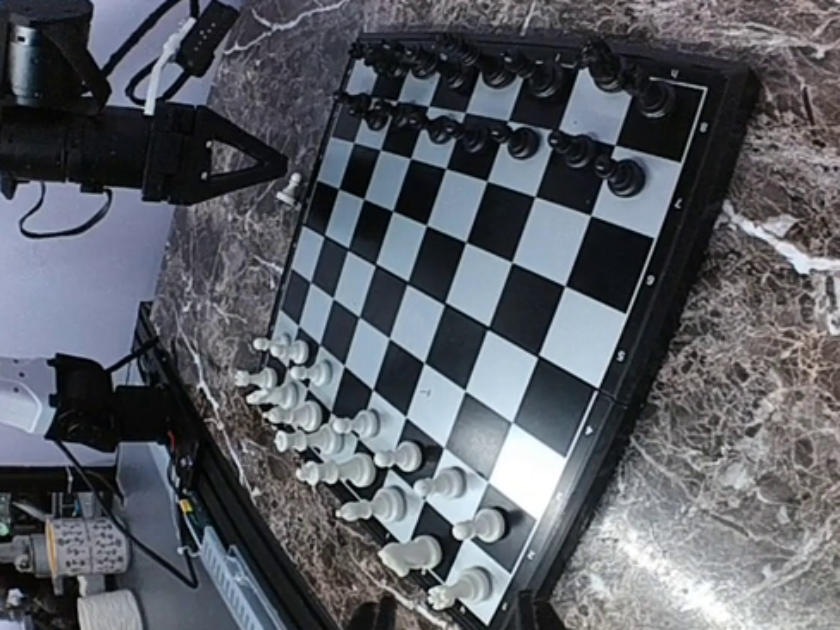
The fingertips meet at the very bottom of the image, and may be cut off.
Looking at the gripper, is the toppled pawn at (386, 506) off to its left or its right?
The answer is left.
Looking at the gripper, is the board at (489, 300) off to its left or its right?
The answer is right.
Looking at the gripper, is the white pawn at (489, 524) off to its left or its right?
The answer is right.
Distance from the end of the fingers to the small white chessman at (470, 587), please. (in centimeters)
Estimated at 17.8 cm.
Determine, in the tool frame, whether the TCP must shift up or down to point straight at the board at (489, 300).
In the tool frame, pointing straight at the board at (489, 300) requires the gripper to move down.
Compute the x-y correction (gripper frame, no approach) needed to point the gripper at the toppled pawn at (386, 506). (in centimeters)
In gripper coordinates, pointing the fingers straight at the toppled pawn at (386, 506) calls for a shift of 3.6 cm left and 12.9 cm down.
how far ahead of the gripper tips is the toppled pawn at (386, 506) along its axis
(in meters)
Around 0.169 m forward.
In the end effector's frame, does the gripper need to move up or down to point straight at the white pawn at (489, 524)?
In the end effector's frame, the vertical direction toward the white pawn at (489, 524) is down.
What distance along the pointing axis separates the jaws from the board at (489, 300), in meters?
The board at (489, 300): 0.191 m.
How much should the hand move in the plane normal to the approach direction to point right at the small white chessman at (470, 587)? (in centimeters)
It's 0.8 cm right and 13.4 cm down in the gripper's frame.
